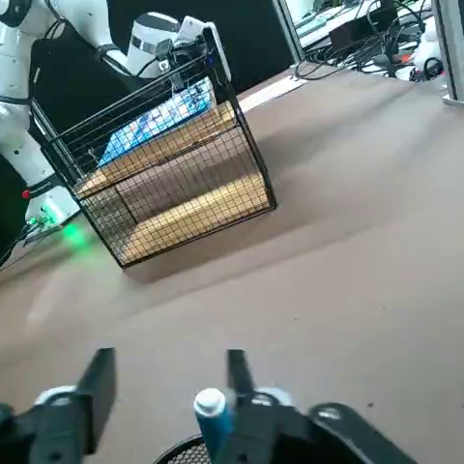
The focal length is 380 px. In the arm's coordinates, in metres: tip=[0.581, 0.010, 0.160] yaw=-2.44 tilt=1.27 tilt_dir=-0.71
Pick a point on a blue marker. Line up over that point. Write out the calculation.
Blue marker: at (211, 414)
Going straight down, the gripper lands at: (204, 408)
Error right in the image ≈ 0.003 m
Error up in the image ≈ -0.003 m
Image right, in the arm's axes = (cos(yaw), sin(yaw)) = (cos(-2.44), sin(-2.44)) = (-0.764, -0.645)
Image up, in the arm's axes = (-sin(yaw), cos(yaw)) = (0.645, -0.764)
Move = error right * image right + error up * image up = 0.003 * (-0.764, -0.645) + (-0.003) * (0.645, -0.764) = (-0.004, 0.000) m
Target = tip + move = (0.581, 0.010) + (-0.004, 0.000) = (0.577, 0.010) m
Distance to move = sqrt((-0.004)^2 + 0.000^2) = 0.004 m
Lined up before moving (within 0.02 m)? 0.004 < 0.02, so yes
